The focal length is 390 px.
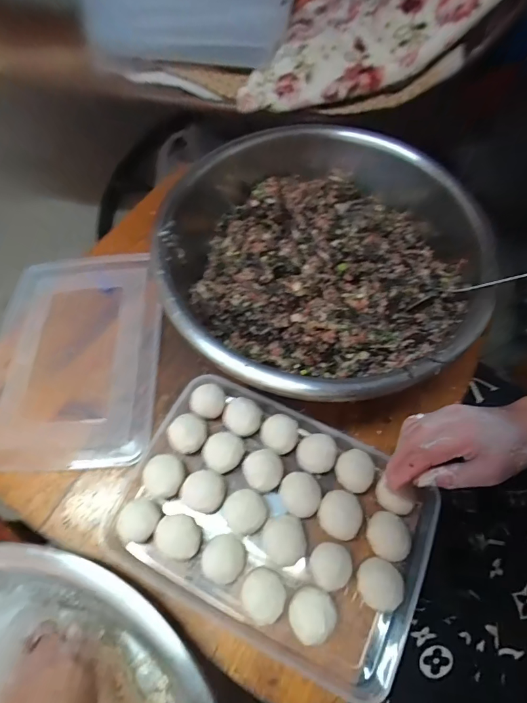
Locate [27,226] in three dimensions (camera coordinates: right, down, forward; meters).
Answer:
(-0.839, -0.443, 1.394)

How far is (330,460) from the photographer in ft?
1.408

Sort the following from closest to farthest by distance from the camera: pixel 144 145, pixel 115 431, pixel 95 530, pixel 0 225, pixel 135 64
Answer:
pixel 95 530, pixel 115 431, pixel 135 64, pixel 144 145, pixel 0 225

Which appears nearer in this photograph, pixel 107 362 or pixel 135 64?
pixel 107 362

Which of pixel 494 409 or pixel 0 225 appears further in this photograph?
pixel 0 225

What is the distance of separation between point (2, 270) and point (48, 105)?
2.020 ft

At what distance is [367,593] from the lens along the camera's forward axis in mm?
379

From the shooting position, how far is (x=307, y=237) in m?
0.504

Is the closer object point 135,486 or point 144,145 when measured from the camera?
point 135,486

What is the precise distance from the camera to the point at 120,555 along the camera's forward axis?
0.393 metres

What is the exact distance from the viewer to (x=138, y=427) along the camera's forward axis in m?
0.487

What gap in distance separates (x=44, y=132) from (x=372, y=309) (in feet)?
4.572

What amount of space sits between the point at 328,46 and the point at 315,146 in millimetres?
211

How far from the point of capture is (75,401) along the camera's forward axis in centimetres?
48.7

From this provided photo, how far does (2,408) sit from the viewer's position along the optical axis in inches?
18.69

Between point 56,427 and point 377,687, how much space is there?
1.393 feet

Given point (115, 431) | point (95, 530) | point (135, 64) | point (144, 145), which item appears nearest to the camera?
point (95, 530)

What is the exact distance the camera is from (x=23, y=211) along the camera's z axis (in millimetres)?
1358

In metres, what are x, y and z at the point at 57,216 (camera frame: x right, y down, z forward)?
(-0.724, -0.473, 1.379)

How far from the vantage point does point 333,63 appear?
0.622 metres

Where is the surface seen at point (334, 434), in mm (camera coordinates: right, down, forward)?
(80, 94, 444)

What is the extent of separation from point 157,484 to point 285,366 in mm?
190

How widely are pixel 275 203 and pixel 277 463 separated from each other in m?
0.338
